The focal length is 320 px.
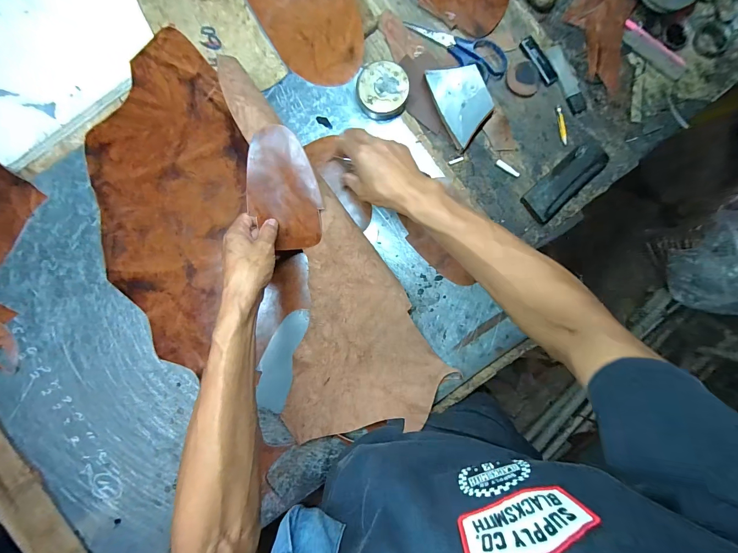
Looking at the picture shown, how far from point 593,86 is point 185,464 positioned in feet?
2.524

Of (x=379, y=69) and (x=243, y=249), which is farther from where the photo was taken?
(x=379, y=69)

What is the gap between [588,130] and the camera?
511 mm

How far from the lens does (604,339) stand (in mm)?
271

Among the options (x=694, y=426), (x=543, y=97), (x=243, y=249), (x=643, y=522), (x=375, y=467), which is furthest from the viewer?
(x=543, y=97)

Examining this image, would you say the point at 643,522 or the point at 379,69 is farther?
the point at 379,69

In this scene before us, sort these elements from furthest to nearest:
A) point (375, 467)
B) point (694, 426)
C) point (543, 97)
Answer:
point (543, 97) → point (375, 467) → point (694, 426)

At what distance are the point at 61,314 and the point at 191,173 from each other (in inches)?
11.38

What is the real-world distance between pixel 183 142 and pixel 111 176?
0.118 metres

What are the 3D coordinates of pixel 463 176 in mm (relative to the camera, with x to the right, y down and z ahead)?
(151, -160, 506)

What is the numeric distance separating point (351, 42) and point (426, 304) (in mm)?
415

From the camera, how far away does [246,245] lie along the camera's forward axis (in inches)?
14.55

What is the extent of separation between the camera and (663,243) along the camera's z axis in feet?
4.127

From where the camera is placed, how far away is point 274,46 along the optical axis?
0.475 m

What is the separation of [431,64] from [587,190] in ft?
1.060

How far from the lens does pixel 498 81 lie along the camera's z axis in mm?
507

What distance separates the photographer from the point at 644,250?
1350 millimetres

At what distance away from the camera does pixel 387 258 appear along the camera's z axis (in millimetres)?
480

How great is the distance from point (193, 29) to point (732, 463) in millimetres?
711

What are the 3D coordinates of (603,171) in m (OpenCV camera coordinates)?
(0.379, -0.170, 0.510)

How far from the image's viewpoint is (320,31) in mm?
478

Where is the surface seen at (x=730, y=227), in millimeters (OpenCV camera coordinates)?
(1276, -174, 1114)

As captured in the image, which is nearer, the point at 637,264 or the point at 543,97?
the point at 543,97
